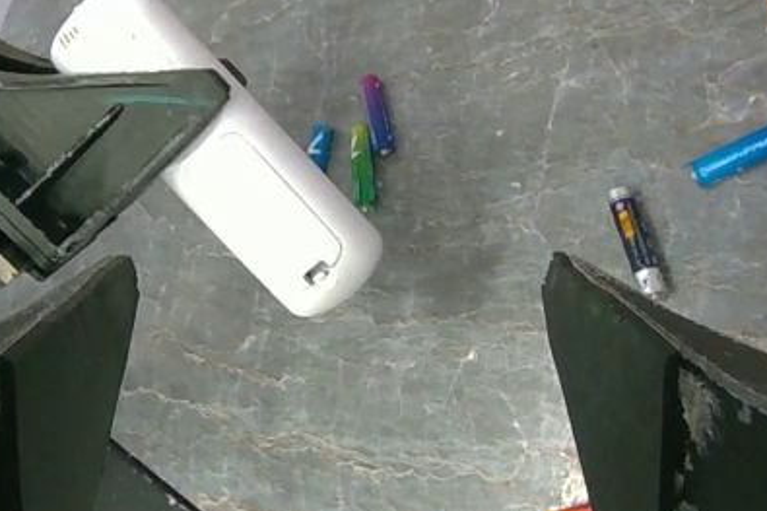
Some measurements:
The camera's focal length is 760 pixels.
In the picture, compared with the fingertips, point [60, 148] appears higher.
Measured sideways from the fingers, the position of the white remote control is 3.3cm to the left.
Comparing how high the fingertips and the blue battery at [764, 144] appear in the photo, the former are lower.
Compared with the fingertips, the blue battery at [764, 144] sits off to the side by 14.7cm to the right.
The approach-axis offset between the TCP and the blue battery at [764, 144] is 9.3cm.
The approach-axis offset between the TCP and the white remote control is 9.2cm.
